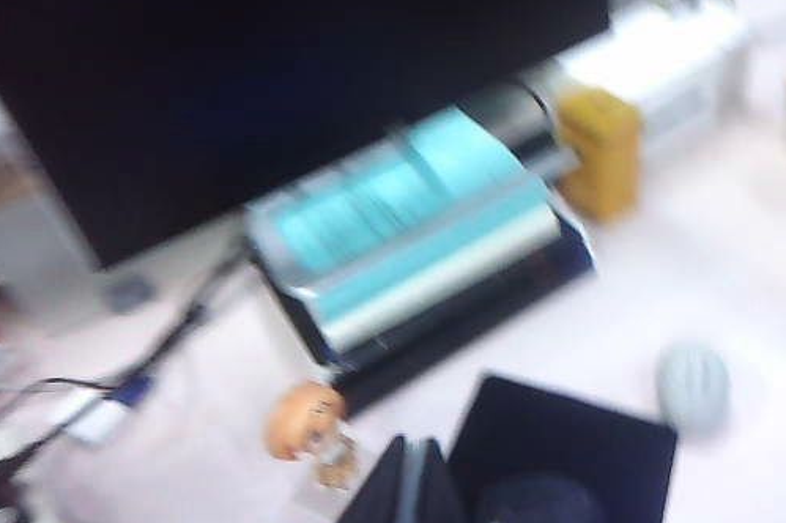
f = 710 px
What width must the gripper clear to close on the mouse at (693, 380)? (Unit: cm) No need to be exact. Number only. 6
